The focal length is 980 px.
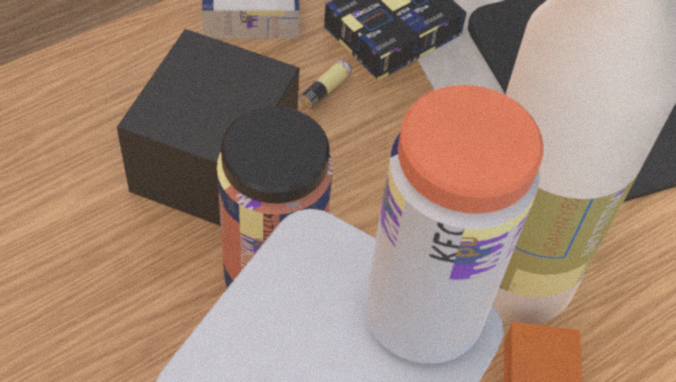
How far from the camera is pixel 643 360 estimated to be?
0.676 m

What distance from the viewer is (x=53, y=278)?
2.245 ft

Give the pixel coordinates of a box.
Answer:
(196, 118)

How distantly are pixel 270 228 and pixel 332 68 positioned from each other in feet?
0.811

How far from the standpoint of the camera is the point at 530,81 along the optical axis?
51.9 centimetres

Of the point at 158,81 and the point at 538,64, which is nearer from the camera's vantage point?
the point at 538,64

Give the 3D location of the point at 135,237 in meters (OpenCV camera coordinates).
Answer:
(-0.145, 0.034, 0.708)

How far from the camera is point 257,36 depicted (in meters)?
0.824

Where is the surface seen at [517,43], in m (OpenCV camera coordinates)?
(0.151, -0.125, 0.829)

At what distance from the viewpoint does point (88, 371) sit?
64.6cm

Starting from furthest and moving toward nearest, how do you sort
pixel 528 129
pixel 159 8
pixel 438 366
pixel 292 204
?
pixel 159 8
pixel 292 204
pixel 438 366
pixel 528 129

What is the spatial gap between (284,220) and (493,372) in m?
0.209

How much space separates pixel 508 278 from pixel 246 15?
1.041 ft

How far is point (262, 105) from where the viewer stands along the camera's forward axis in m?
0.684

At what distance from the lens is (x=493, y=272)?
0.430 metres

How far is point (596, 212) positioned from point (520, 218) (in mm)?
190

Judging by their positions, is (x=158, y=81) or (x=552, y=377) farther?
(x=158, y=81)

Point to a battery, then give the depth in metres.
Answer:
(325, 83), 0.785 metres

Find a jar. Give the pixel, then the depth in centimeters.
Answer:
(450, 220), 39.1 centimeters

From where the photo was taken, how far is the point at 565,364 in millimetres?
641
